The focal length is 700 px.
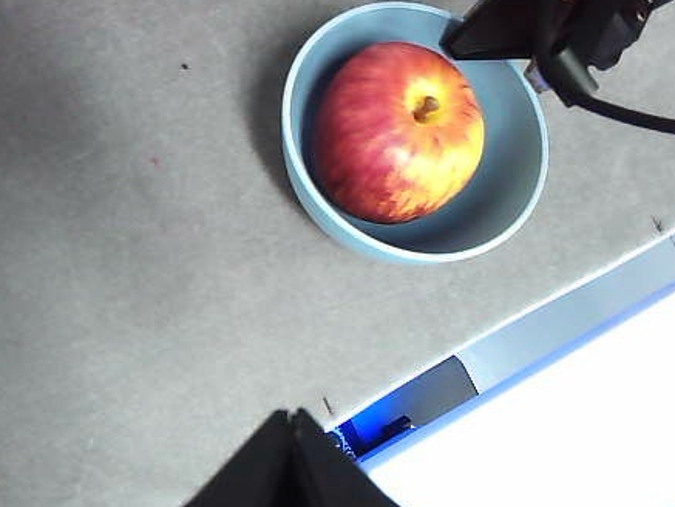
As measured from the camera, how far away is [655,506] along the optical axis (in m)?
0.37

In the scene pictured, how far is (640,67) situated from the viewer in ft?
1.40

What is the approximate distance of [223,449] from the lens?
308 mm

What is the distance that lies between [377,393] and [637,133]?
217 mm

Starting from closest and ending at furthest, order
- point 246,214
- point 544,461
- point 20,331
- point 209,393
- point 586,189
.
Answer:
point 20,331 → point 209,393 → point 246,214 → point 544,461 → point 586,189

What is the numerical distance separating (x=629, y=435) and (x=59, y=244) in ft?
0.98

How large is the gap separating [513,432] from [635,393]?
7.5 cm

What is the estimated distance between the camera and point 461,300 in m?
0.36

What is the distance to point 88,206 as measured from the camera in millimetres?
309

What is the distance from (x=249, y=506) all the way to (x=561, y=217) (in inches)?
13.03

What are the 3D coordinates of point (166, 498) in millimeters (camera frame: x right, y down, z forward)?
(-74, 106, 296)

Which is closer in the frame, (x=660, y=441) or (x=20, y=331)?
(x=20, y=331)

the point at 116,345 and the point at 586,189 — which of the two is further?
the point at 586,189

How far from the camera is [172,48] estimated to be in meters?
0.34

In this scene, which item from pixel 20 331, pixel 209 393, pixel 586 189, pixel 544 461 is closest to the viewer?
pixel 20 331

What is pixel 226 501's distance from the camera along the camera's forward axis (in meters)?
0.09

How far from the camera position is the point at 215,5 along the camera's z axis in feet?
1.14

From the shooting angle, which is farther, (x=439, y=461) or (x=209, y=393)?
(x=439, y=461)

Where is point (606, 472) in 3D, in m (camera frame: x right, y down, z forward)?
(0.137, 0.112, 0.366)

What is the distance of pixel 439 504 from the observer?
13.27 inches

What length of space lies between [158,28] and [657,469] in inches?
13.25

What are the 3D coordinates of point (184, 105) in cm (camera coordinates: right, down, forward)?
(-7.2, -7.0, 33.2)

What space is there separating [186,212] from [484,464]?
0.19 metres
